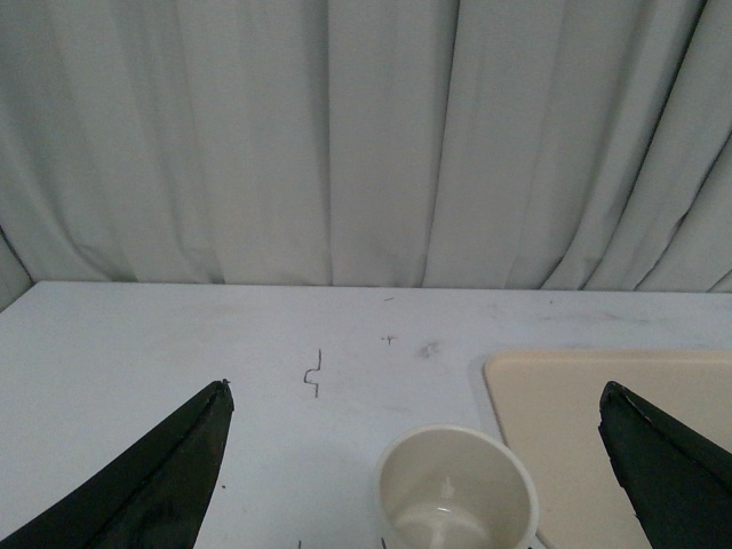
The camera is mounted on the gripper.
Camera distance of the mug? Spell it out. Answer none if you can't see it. Thirty-four centimetres.
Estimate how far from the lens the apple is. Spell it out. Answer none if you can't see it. none
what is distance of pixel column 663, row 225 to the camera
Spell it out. Fifty-four centimetres.
